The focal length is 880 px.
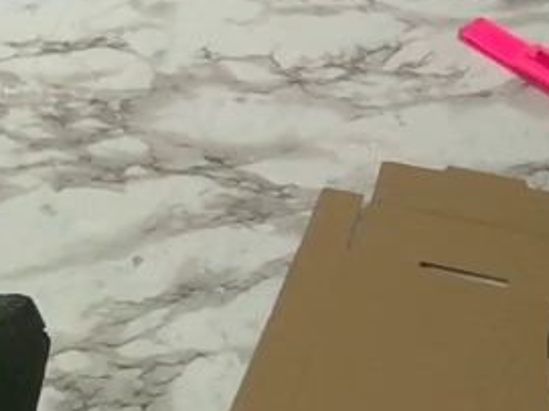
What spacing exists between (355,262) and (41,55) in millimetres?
326

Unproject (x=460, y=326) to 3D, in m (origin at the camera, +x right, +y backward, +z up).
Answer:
(0.100, -0.466, -0.065)

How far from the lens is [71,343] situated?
49.5 cm

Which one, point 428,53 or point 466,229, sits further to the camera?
point 428,53

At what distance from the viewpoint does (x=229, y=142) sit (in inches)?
23.30

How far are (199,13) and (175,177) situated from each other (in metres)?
0.185

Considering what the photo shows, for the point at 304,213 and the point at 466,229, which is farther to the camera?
the point at 304,213

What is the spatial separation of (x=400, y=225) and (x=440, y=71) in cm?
15.5

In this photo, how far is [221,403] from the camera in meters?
0.457

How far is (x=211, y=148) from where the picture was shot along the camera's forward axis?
1.935ft

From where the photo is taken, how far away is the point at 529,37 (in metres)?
0.632

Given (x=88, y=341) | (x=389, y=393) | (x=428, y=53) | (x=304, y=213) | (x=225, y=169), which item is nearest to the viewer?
(x=389, y=393)

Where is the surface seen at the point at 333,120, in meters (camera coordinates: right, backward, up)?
(0.041, -0.595, 0.057)

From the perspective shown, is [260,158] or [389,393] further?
[260,158]

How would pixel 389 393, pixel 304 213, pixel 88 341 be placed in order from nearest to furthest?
1. pixel 389 393
2. pixel 88 341
3. pixel 304 213

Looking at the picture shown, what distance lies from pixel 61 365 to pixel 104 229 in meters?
0.098

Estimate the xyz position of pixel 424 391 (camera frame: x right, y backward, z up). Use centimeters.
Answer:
(7.7, -44.5, -9.5)

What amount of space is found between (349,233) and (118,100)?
8.59 inches

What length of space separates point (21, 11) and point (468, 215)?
1.398ft

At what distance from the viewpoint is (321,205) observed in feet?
1.752

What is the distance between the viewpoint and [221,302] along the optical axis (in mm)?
501

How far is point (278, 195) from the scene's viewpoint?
0.553 metres

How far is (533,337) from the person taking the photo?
0.456 m
